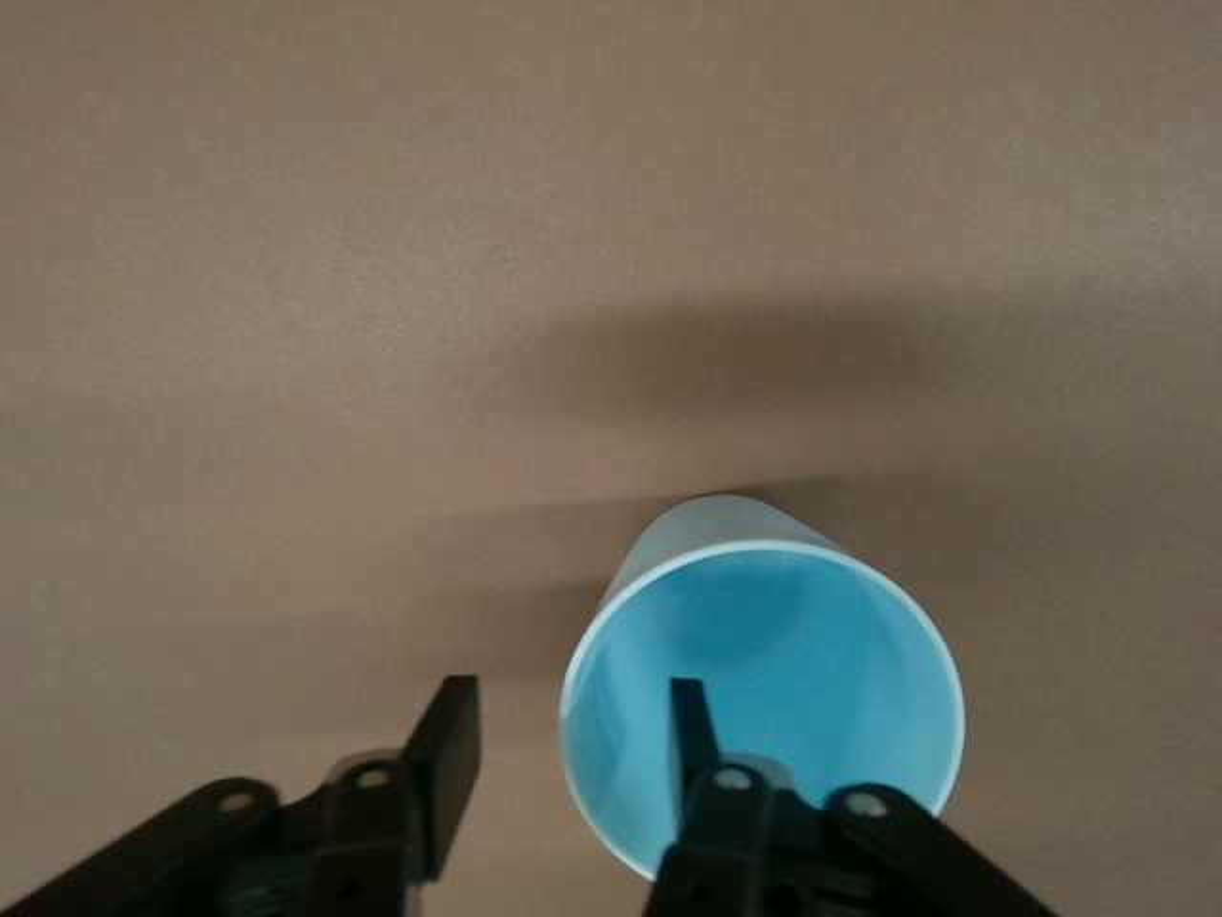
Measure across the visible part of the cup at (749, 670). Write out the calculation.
Real span ≈ 7.3 cm
Opposite edges: (560, 714), (934, 628)
Span in the image = √((934 − 560)² + (714 − 628)²) = 384 px
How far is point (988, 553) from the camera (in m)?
0.215
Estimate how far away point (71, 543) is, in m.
0.225
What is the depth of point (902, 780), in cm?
15.1
